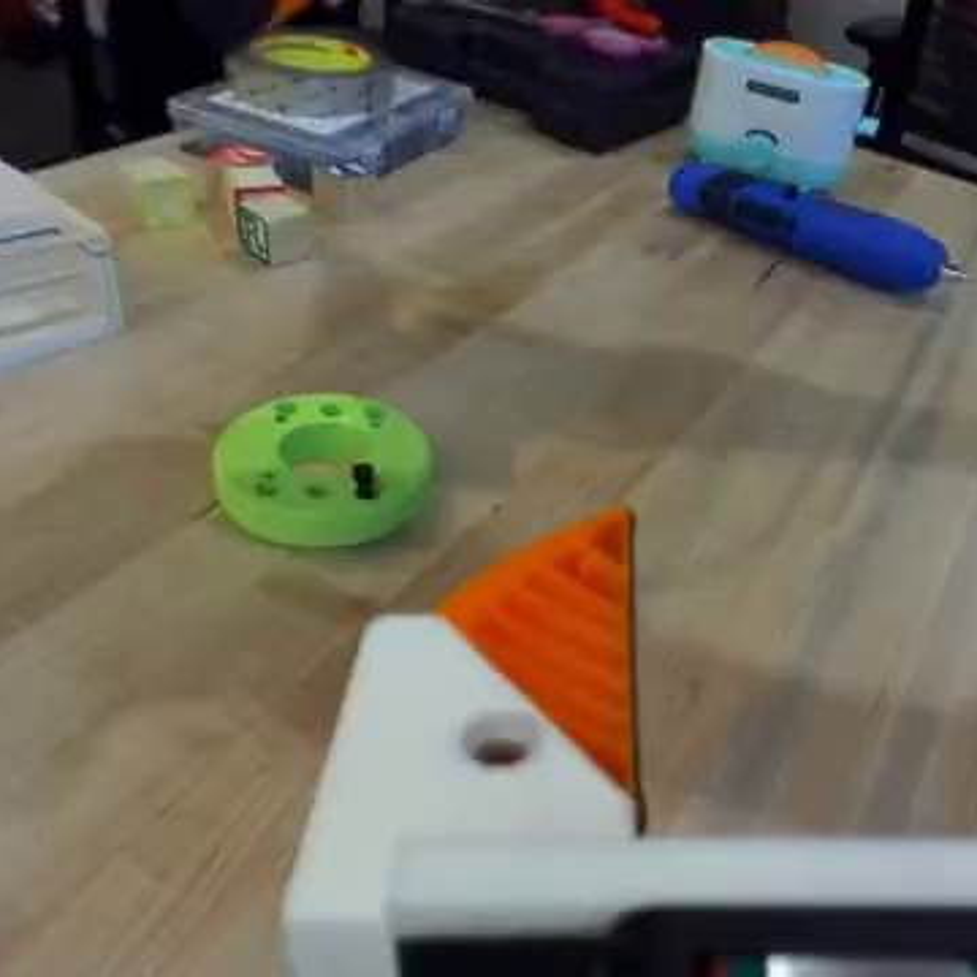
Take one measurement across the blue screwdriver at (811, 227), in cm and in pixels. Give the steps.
Real size ≈ 22.7 cm
Opposite edges: (672, 181), (965, 279)
Size in pixels = √((965 - 672)² + (279 - 181)²) = 309 px
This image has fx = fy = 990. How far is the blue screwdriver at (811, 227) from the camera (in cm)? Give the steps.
Depth = focal length × real size / size in pixels = 990 × 22.7 / 309 = 72.7 cm
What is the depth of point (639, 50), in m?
0.812
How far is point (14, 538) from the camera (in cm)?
37.8
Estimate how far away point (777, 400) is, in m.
0.549
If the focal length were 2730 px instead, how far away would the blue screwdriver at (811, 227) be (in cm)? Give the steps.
Depth = focal length × real size / size in pixels = 2730 × 22.7 / 309 = 200.6 cm
